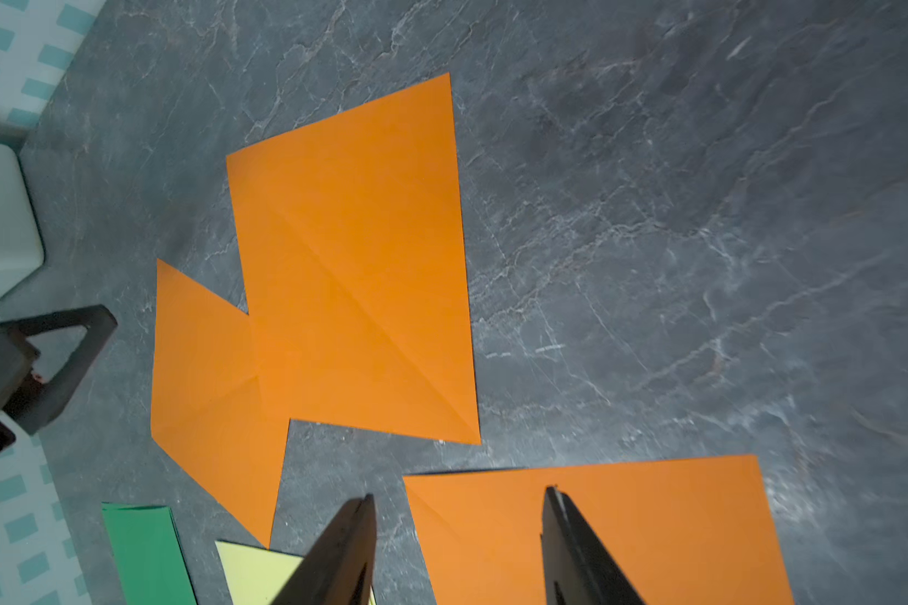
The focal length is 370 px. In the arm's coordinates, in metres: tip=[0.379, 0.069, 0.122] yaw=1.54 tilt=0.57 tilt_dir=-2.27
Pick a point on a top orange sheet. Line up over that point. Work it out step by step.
Top orange sheet: pixel (345, 193)
Spot straight below the gripper: (548, 399)
Error right in the image ≈ -0.130 m
Error up in the image ≈ 0.107 m
Image right, in the arm's axes = (cos(yaw), sin(yaw)) = (cos(1.54), sin(1.54)) = (0.031, 1.000)
Image up, in the arm's axes = (-sin(yaw), cos(yaw)) = (-1.000, 0.031)
Move = error right · image right + error up · image up = -0.130 · (0.031, 1.000) + 0.107 · (-1.000, 0.031) = (-0.111, -0.127) m
Target = tip + move = (0.379, 0.069) + (-0.111, -0.127) = (0.268, -0.058) m
Length of the move = √((-0.111)² + (-0.127)²) = 0.169 m
Lined up before the move (within 0.02 m)? 0.169 ≥ 0.02, so no
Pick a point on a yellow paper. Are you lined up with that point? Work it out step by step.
Yellow paper: pixel (257, 570)
Spot straight below the gripper: (548, 399)
Error right in the image ≈ -0.263 m
Error up in the image ≈ -0.197 m
Image right, in the arm's axes = (cos(yaw), sin(yaw)) = (cos(1.54), sin(1.54)) = (0.031, 1.000)
Image up, in the arm's axes = (-sin(yaw), cos(yaw)) = (-1.000, 0.031)
Move = error right · image right + error up · image up = -0.263 · (0.031, 1.000) + (-0.197) · (-1.000, 0.031) = (0.189, -0.269) m
Target = tip + move = (0.379, 0.069) + (0.189, -0.269) = (0.568, -0.200) m
Length of the move = √(0.189² + (-0.269)²) = 0.329 m
Lined up (within 0.02 m)? 0.329 ≥ 0.02, so no
